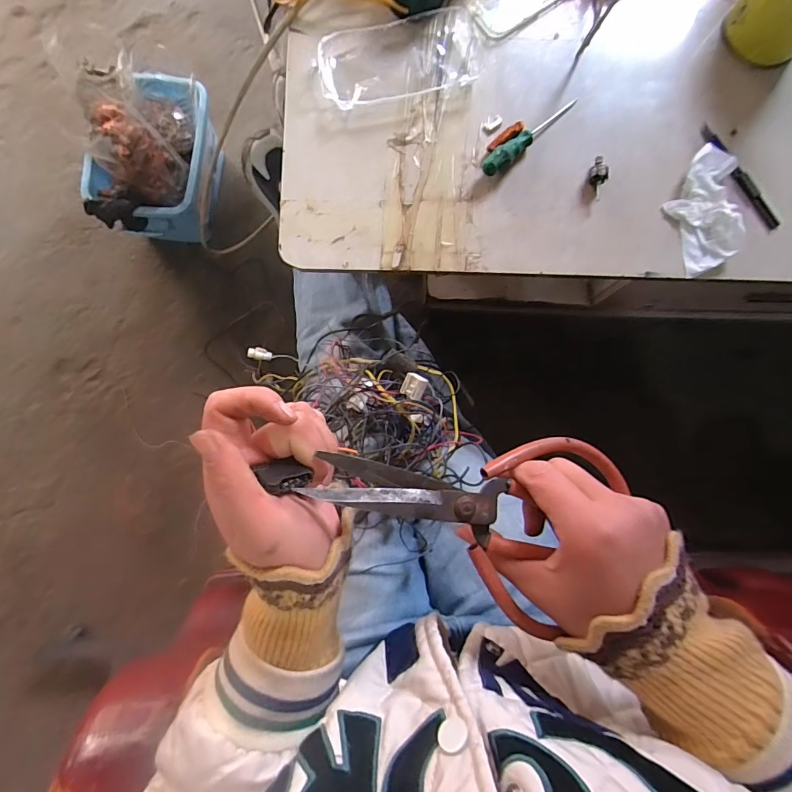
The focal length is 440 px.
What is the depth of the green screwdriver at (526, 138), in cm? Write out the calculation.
Edge pixels: (482, 161), (576, 102)
Actual span across the line of sight ≈ 12.0 cm
Span in pixels = sqrt((576 - 482)^2 + (161 - 102)^2) = 111 px
Depth = focal length * actual span / span in pixels = 440 * 12.0 / 111 = 47.6 cm
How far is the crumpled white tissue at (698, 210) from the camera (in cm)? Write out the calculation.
Edge pixels: (704, 144), (720, 267)
Actual span across the line of sight ≈ 13.3 cm
Span in pixels = sqrt((720 - 704)^2 + (267 - 144)^2) = 124 px
Depth = focal length * actual span / span in pixels = 440 * 13.3 / 124 = 47.2 cm
